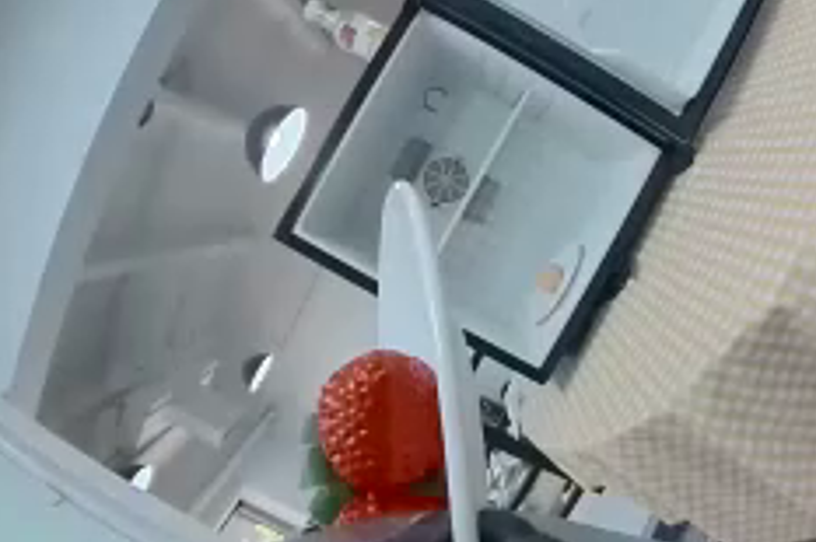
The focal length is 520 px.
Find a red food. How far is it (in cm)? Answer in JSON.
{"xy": [376, 407], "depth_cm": 11.1}
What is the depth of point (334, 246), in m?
0.766
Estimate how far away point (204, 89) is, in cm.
436.8
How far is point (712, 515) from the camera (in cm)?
63.7
